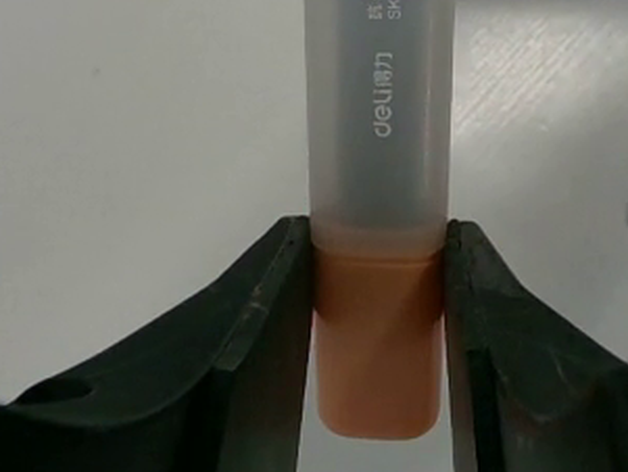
<question>Tell me the distance from the viewpoint to pixel [224, 151]. A rough figure will do. Tell me briefly.</question>
<answer>Close to 39 centimeters.</answer>
<question>How much more remote from the camera is pixel [182, 176] than pixel [455, 278]? A rough figure will do. Tell me briefly.</question>
<answer>Around 28 centimeters deeper.</answer>
<question>Please report the distance between the lens and pixel [591, 234]. A rough figure will do. Answer in a sentence.</question>
<answer>I'd say 37 centimeters.</answer>
<question>What is the distance between the camera and pixel [71, 195]? A rough figure will do. Answer in a sentence.</question>
<answer>I'd estimate 40 centimeters.</answer>
<question>How far away from the viewer does pixel [15, 257] sit? A rough figure will do. Answer in a sentence.</question>
<answer>The depth is 41 centimeters.</answer>
<question>how far pixel [224, 151] from pixel [71, 195]
A rough figure will do. Tell me briefly.</question>
<answer>Close to 8 centimeters.</answer>
<question>How far off is pixel [138, 55] from whoever took this picture? A rough figure will do. Answer in a sentence.</question>
<answer>It's roughly 39 centimeters from the lens.</answer>
